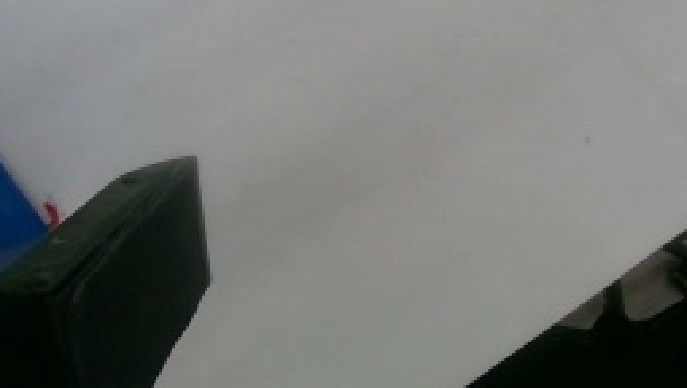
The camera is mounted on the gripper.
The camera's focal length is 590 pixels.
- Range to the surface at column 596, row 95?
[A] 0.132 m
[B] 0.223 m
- B
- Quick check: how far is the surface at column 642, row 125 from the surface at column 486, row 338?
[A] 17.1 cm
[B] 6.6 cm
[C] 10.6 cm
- C
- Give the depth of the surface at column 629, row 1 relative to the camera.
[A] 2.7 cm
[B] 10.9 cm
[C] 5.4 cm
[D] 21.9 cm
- D
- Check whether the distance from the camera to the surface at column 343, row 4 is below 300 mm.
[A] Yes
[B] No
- A
